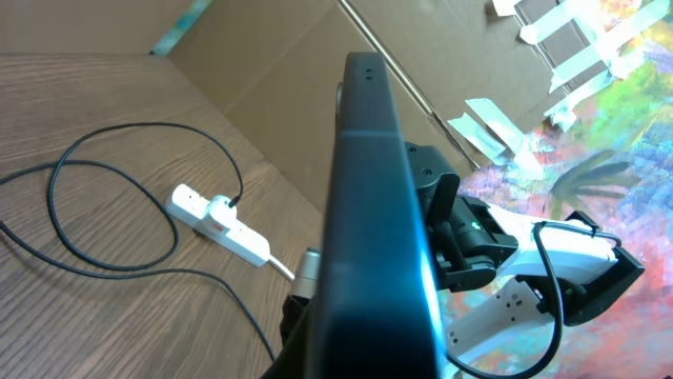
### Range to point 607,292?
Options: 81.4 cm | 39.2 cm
39.2 cm

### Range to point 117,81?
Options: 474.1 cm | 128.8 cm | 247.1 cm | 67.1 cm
67.1 cm

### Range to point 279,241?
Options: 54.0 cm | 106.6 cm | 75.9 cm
75.9 cm

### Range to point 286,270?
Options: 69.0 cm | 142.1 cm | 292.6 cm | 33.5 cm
69.0 cm

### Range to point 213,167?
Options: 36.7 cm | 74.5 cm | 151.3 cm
74.5 cm

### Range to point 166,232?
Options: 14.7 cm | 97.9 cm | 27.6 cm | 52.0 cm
52.0 cm

